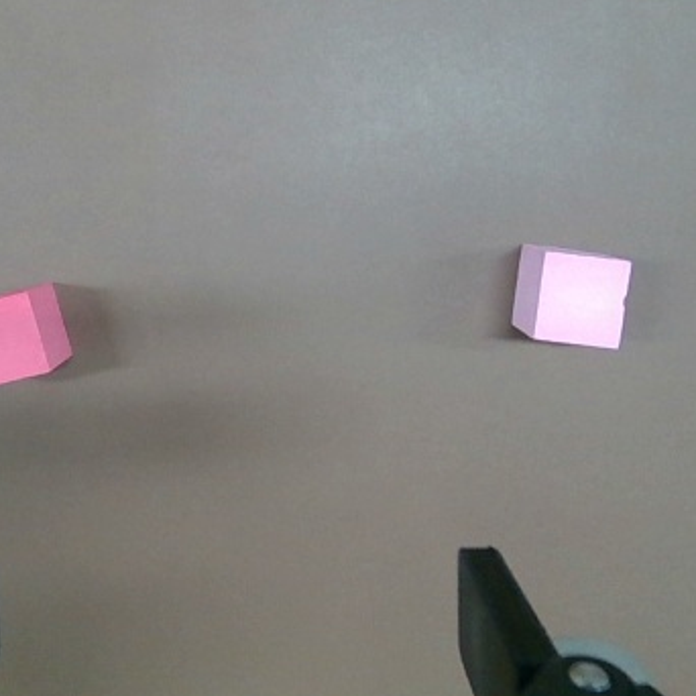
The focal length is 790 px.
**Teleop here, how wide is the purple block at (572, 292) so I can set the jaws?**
71 mm

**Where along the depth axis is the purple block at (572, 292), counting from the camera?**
535 mm

